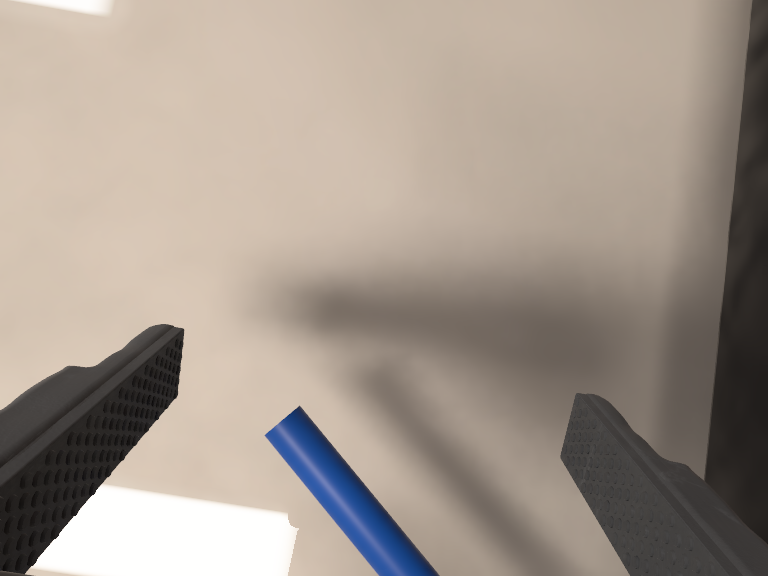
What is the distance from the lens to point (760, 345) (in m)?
0.21

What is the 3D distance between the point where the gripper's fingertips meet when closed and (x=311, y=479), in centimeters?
3.7

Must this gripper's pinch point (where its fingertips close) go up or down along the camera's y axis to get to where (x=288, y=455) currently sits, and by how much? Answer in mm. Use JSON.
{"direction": "down", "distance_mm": 22}

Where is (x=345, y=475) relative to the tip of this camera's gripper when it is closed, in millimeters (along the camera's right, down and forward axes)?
(-11, 29, 7)

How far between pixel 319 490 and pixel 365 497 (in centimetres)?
1.6

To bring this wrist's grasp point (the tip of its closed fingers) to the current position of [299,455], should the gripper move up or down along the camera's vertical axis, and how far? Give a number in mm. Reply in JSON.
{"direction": "down", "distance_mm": 22}

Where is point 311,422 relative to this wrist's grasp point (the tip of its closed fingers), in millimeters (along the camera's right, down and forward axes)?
(-23, 12, 12)

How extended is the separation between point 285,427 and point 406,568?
0.06 metres

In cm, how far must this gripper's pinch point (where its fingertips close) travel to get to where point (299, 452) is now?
3.4

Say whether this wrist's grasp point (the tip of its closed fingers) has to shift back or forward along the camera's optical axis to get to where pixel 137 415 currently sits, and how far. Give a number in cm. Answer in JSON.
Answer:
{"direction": "back", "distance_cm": 4.0}

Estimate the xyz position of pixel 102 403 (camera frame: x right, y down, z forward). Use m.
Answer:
(-0.064, 0.026, 0.142)

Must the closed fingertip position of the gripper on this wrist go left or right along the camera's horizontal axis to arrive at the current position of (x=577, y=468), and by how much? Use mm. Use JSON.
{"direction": "right", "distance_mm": 63}

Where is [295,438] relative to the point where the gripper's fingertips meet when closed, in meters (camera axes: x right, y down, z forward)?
(-0.028, 0.016, 0.005)

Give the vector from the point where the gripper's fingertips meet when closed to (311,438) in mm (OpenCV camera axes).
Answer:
(-22, 16, 7)

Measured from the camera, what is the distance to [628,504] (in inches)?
6.18

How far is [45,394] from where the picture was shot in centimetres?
13.7

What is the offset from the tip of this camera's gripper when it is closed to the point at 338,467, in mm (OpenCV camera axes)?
(-13, 26, 7)

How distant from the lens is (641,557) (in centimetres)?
14.6

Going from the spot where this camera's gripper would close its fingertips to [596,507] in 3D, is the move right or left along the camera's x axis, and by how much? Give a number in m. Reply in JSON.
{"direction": "right", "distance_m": 0.062}
